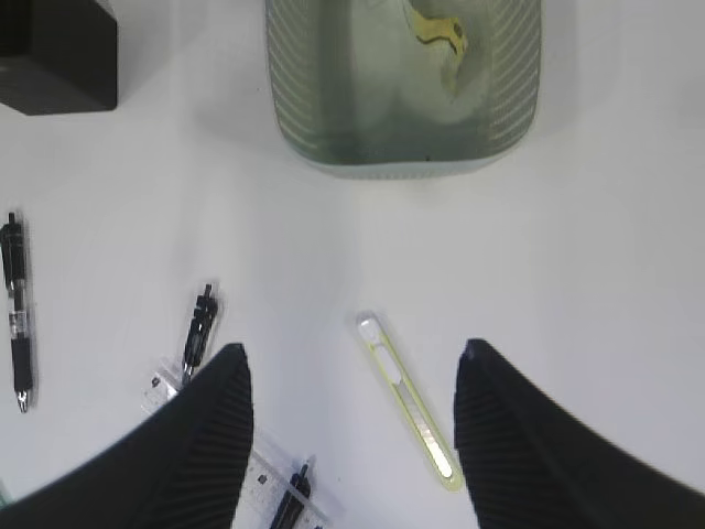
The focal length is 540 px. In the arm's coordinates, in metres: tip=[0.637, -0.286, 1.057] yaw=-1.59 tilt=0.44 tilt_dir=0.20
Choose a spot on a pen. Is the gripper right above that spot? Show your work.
Pen: at (20, 330)
Where the gripper would land: (379, 281)
Offset right in the picture: about -0.259 m
Offset up in the picture: about -0.034 m
Picture right, in the arm's axes = (cos(yaw), sin(yaw)) = (cos(-1.59), sin(-1.59)) = (-0.019, -1.000)
Picture up, in the arm's axes = (-sin(yaw), cos(yaw)) = (1.000, -0.019)
Move = offset right * picture right + offset up * picture up = -0.259 * (-0.019, -1.000) + (-0.034) * (1.000, -0.019) = (-0.029, 0.260) m
New position = tip + move = (0.637, -0.286) + (-0.029, 0.260) = (0.608, -0.026) m
Distance to move = sqrt((-0.029)^2 + 0.260^2) = 0.262 m
Lined up (within 0.02 m)? 0.262 >= 0.02, so no
